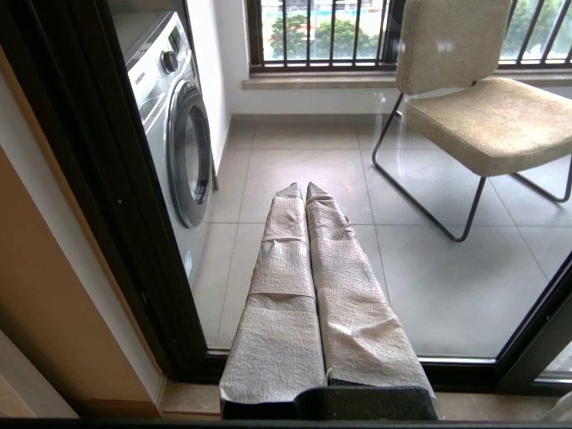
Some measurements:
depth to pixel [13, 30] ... 50.2 centimetres
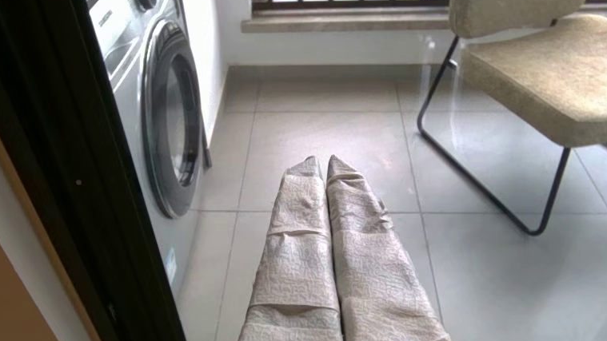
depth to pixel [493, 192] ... 170.8 centimetres
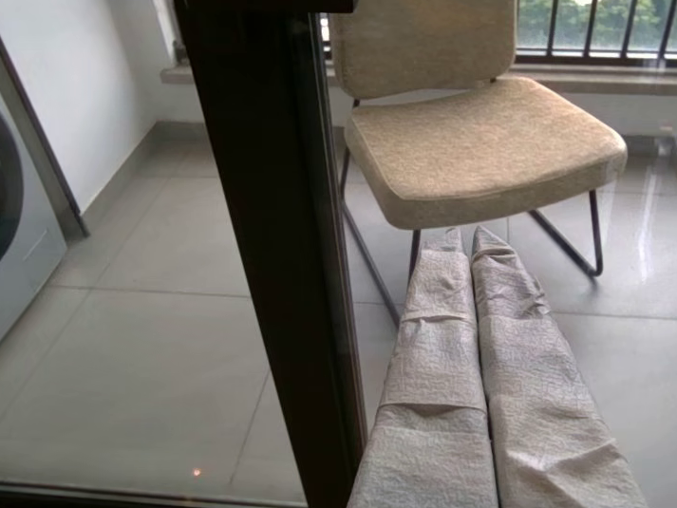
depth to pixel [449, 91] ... 175.9 centimetres
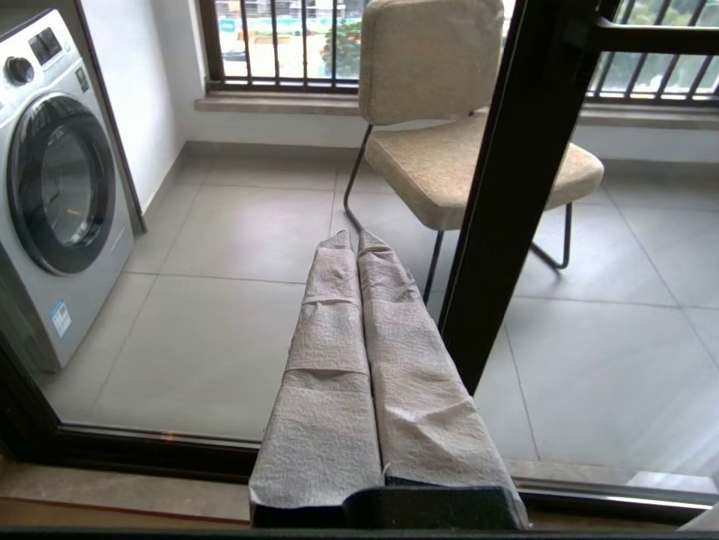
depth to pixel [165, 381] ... 135.0 centimetres
